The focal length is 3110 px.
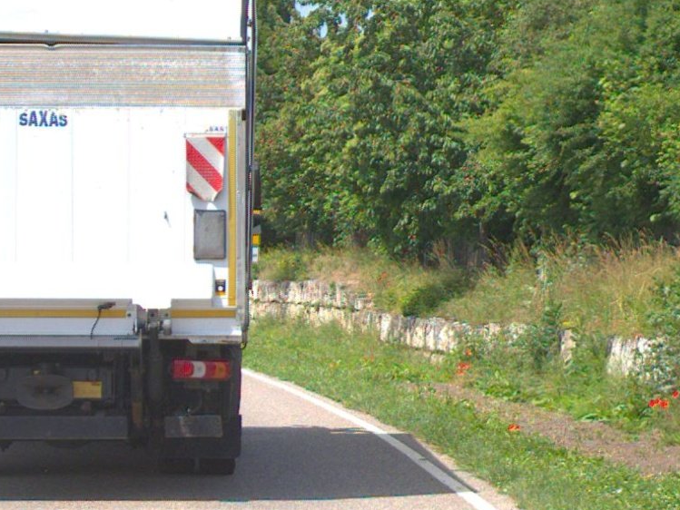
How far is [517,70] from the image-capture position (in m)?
52.5

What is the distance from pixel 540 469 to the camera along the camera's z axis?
21.3 m

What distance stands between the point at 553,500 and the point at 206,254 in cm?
267

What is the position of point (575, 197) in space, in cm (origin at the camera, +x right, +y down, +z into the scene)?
(364, -88, 4811)

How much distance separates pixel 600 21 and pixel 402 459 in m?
28.2

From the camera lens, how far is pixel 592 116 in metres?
42.4

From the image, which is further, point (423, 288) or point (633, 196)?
point (423, 288)

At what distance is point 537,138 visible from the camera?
47.5 meters

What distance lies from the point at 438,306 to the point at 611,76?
12.8 meters

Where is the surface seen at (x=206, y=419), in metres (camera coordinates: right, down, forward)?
(-0.81, 1.00, 19.02)

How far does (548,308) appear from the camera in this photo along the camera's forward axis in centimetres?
4384

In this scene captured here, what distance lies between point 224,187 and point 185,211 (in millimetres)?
282

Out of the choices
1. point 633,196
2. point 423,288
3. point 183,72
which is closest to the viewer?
point 183,72

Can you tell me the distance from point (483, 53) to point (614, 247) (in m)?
9.00

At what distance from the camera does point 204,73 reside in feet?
62.1

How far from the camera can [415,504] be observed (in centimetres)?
1934

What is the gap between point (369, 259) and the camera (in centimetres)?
6874

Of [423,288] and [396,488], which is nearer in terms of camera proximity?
[396,488]

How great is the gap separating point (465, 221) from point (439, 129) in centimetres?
304

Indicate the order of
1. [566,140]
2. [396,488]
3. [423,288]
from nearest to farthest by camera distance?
[396,488] → [566,140] → [423,288]

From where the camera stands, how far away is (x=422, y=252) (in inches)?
2455

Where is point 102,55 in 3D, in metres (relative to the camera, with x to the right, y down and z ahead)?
(-1.44, -1.20, 18.89)

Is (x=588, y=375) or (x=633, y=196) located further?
(x=633, y=196)
